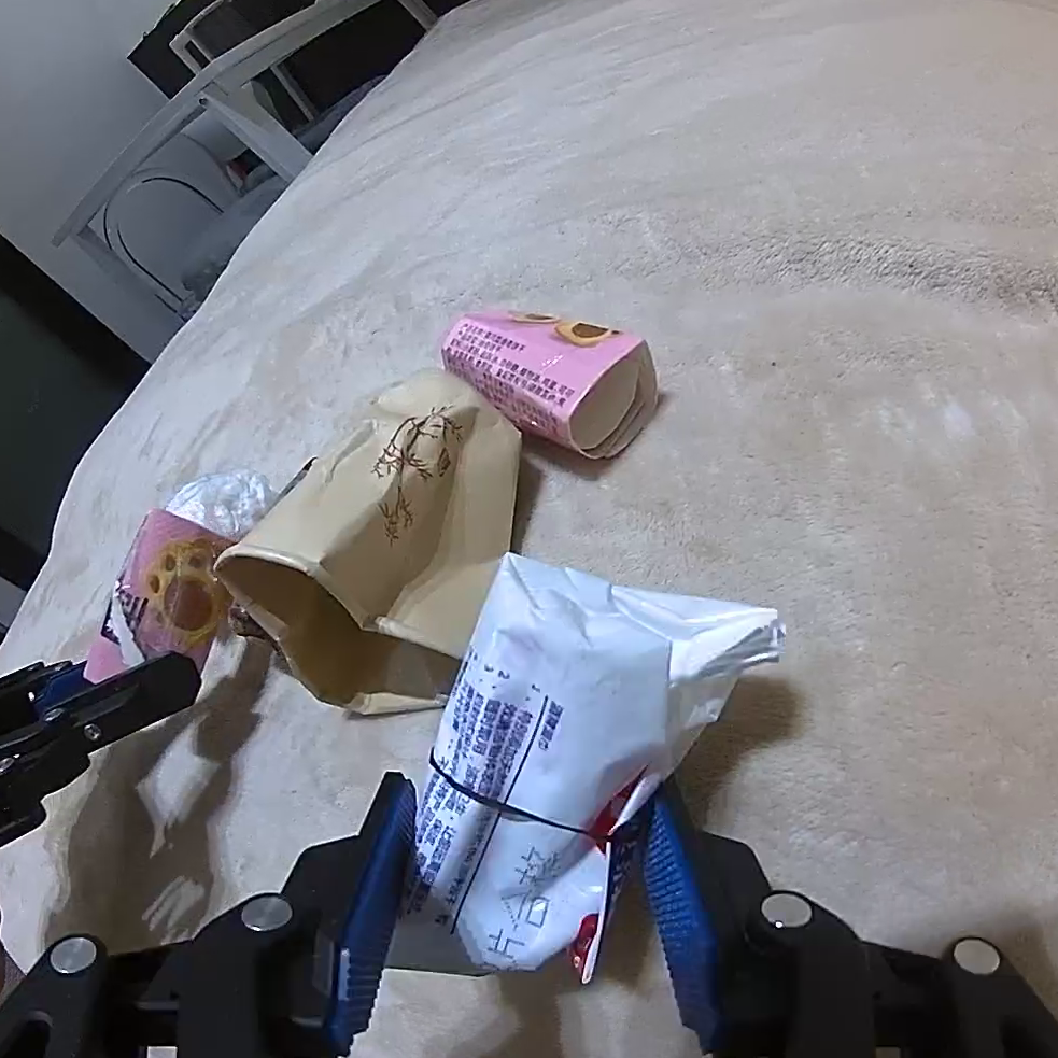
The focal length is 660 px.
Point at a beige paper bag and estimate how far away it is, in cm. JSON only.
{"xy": [368, 570], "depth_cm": 15.0}
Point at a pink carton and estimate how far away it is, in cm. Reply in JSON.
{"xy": [578, 386], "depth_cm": 16.5}
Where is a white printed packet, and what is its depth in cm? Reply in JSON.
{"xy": [583, 692], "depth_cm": 9.8}
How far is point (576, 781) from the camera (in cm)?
10.1
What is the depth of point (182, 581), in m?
0.191
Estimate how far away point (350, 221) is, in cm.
39.7
